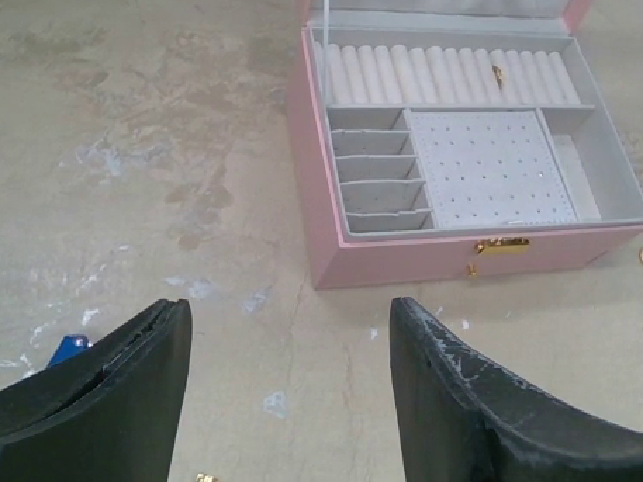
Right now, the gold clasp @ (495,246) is 27.4 centimeters from the gripper tips.
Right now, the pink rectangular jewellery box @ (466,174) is 28.8 centimeters from the gripper tips.
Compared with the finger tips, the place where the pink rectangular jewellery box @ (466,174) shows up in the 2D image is higher.
